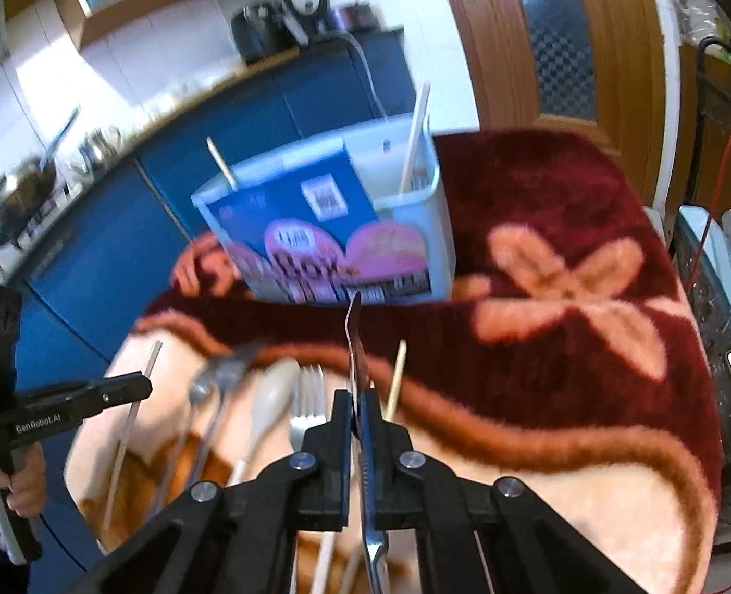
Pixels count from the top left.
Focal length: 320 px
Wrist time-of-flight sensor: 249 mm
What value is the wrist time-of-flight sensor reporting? 249 mm
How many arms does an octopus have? An octopus has eight arms.
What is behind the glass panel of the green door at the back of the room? The door is brown, not green.
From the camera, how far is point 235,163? 76.3 cm
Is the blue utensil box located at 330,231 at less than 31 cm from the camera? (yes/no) Yes
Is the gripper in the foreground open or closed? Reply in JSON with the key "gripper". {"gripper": "closed"}
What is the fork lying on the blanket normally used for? It is used for picking up food and eating it.
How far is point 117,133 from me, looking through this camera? 74.2 cm
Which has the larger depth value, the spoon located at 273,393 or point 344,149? The spoon located at 273,393
